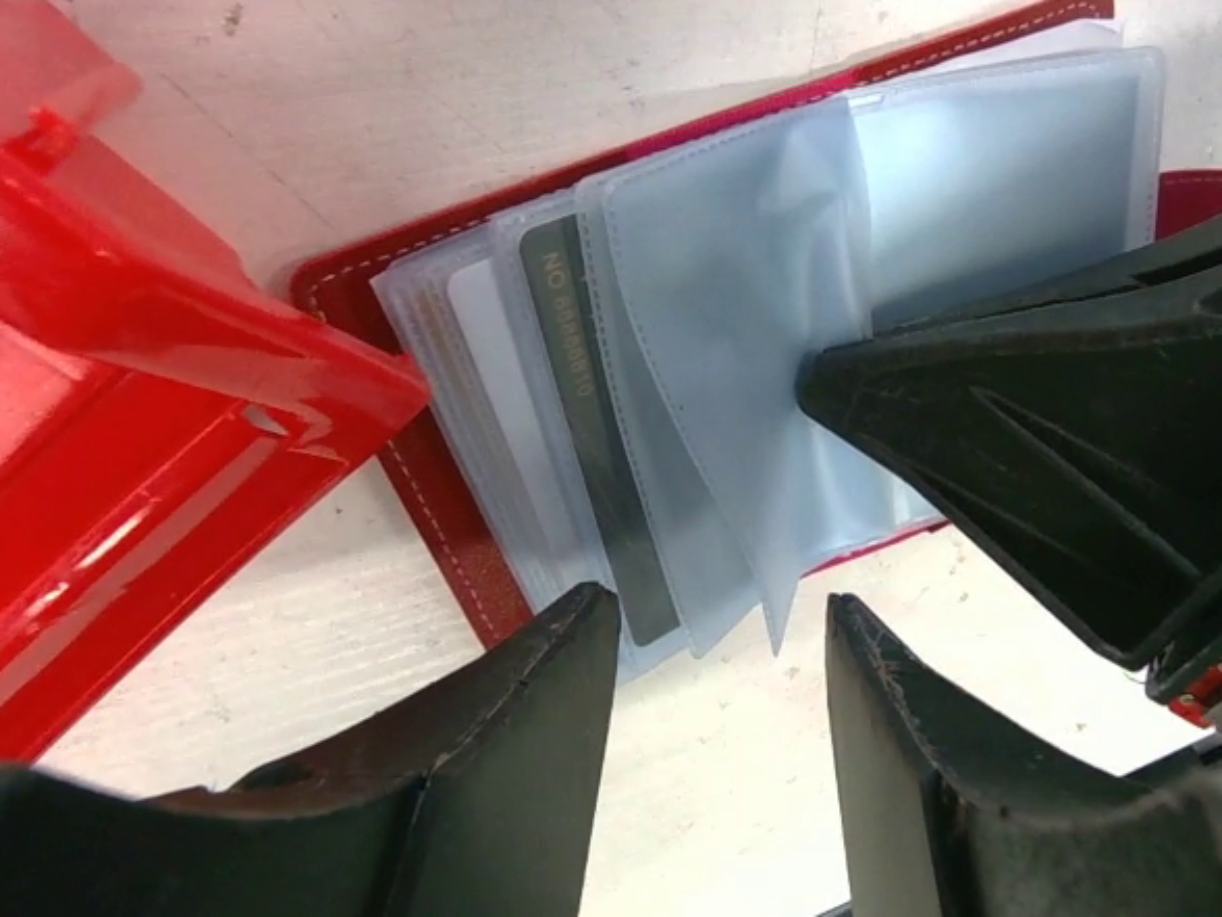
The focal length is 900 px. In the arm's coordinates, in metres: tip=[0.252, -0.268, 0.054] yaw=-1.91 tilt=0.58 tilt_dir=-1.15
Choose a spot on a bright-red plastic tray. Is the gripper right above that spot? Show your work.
Bright-red plastic tray: at (125, 410)
Spot straight below the gripper: (655, 524)
Gap right in the image: about -0.077 m
Gap up in the image: about 0.041 m
Image right, in the arm's axes = (cos(yaw), sin(yaw)) = (cos(-1.91), sin(-1.91)) = (-0.333, -0.943)
Image up, in the arm's axes = (-sin(yaw), cos(yaw)) = (0.943, -0.333)
Move = gap right * image right + gap up * image up = -0.077 * (-0.333, -0.943) + 0.041 * (0.943, -0.333) = (0.064, 0.059) m
Target = tip + move = (0.252, -0.268) + (0.064, 0.059) = (0.316, -0.209) m
Distance to move = sqrt(0.064^2 + 0.059^2) = 0.087 m
Lined up (within 0.02 m)? 0.087 >= 0.02, so no
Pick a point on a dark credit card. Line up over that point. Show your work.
Dark credit card: at (553, 260)
Spot straight below the gripper: (655, 524)
Gap right in the image: about -0.016 m
Gap up in the image: about 0.054 m
Image right, in the arm's axes = (cos(yaw), sin(yaw)) = (cos(-1.91), sin(-1.91)) = (-0.333, -0.943)
Image up, in the arm's axes = (-sin(yaw), cos(yaw)) = (0.943, -0.333)
Move = gap right * image right + gap up * image up = -0.016 * (-0.333, -0.943) + 0.054 * (0.943, -0.333) = (0.056, -0.003) m
Target = tip + move = (0.252, -0.268) + (0.056, -0.003) = (0.308, -0.271) m
Distance to move = sqrt(0.056^2 + (-0.003)^2) = 0.056 m
Already lined up (within 0.02 m)? 0.056 >= 0.02, so no
